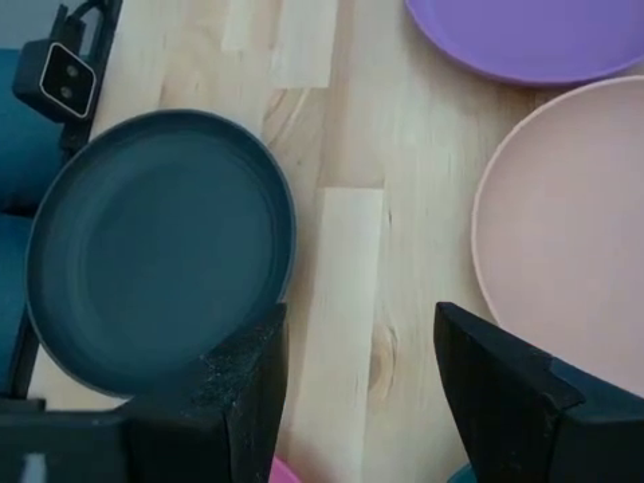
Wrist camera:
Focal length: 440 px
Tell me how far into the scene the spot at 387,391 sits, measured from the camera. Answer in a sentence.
The estimated depth of the spot at 387,391 from the camera is 26.3 centimeters.
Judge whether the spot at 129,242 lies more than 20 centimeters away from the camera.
Yep
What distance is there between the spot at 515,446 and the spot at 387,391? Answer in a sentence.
The Euclidean distance from the spot at 515,446 to the spot at 387,391 measures 20.2 centimeters.
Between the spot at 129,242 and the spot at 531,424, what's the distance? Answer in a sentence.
Measured in 3D, the distance from the spot at 129,242 to the spot at 531,424 is 30.4 centimeters.
